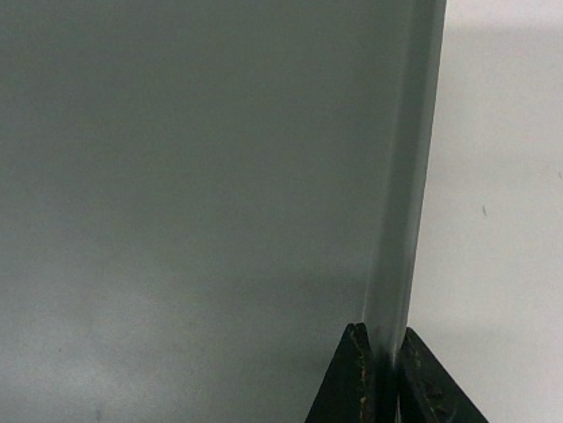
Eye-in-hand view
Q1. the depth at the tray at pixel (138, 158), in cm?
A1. 13.2 cm

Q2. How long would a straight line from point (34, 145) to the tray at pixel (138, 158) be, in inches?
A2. 1.2 in

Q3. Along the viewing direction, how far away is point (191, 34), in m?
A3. 0.141 m

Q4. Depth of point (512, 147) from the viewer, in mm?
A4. 246 mm

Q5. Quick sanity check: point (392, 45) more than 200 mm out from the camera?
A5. no

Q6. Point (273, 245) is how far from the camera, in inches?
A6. 4.6 in

